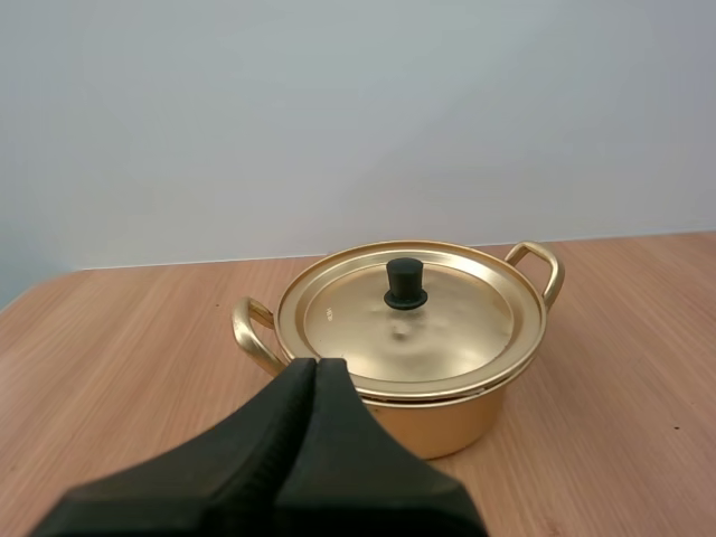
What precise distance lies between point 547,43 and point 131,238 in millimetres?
475

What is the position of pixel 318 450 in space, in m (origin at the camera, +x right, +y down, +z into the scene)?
(-0.008, 0.029, 0.068)

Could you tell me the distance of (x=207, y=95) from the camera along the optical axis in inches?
16.32

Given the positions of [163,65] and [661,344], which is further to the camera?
[163,65]

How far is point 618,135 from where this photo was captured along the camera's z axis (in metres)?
0.450

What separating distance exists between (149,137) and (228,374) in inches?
10.16

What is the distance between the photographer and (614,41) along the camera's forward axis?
40.6 cm

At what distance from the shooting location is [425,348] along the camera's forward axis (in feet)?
0.788

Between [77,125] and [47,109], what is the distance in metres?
0.028

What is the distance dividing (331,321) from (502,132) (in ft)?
0.962

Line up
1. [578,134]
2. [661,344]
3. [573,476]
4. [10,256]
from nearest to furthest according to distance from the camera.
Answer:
1. [573,476]
2. [661,344]
3. [578,134]
4. [10,256]

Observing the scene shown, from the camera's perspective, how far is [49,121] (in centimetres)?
41.9

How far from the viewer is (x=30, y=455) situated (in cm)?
27.7

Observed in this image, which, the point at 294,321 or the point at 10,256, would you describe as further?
the point at 10,256

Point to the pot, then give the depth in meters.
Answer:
[416,370], 0.228 meters

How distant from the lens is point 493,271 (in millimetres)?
306

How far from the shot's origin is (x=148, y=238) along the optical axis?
0.486 metres

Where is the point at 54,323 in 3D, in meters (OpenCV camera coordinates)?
(-0.294, 0.053, 0.406)
